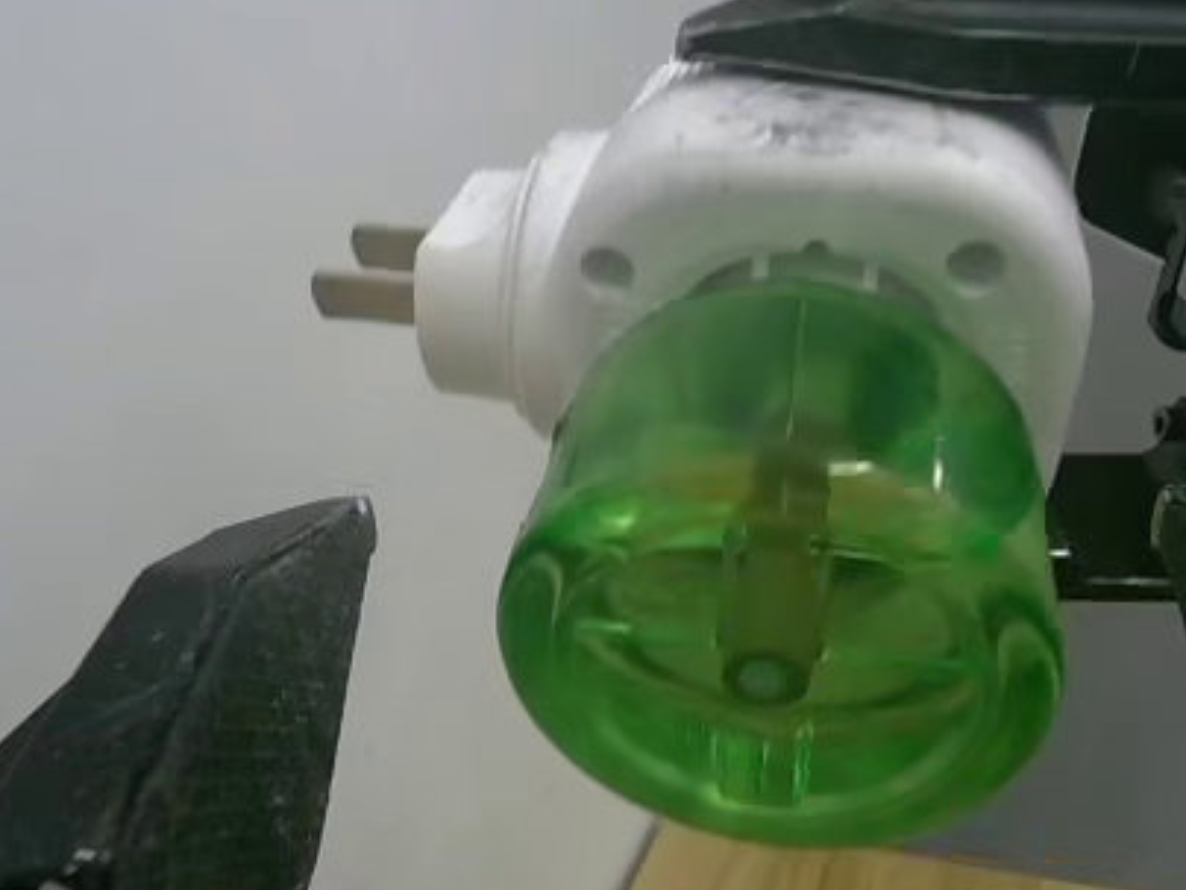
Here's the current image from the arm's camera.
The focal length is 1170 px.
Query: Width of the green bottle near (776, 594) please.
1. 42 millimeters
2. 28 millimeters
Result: 1.
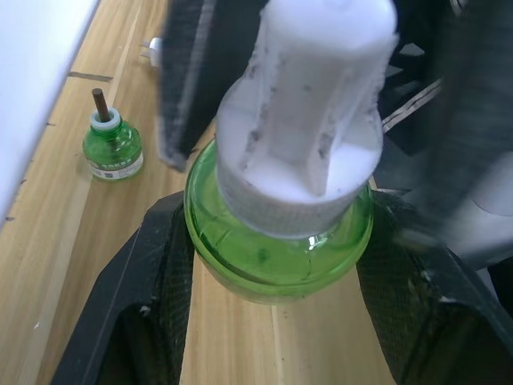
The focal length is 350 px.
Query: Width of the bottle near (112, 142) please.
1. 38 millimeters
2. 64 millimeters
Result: 1.
